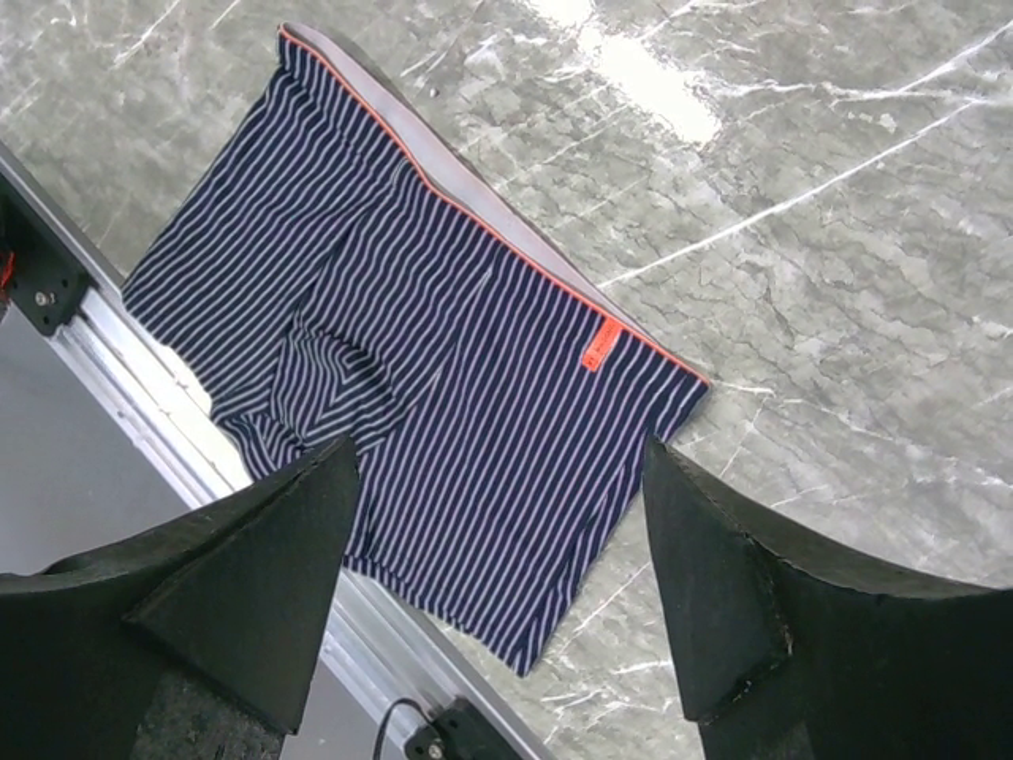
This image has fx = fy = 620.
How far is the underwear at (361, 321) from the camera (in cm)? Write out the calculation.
Real size ~ 34.9 cm
Endpoints: (204, 177), (604, 545)
Size in pixels = sqrt((604 - 204)**2 + (545 - 177)**2) = 544 px
Distance = focal length * real size / size in pixels = 620 * 34.9 / 544 = 39.8 cm
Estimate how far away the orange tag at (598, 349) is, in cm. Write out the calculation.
Real size ~ 2.9 cm
Endpoints: (588, 367), (616, 321)
Size in pixels = sqrt((616 - 588)**2 + (367 - 321)**2) = 54 px
Distance = focal length * real size / size in pixels = 620 * 2.9 / 54 = 33.3 cm
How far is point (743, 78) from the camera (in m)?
0.297
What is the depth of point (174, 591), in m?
0.072
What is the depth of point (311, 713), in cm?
47.2
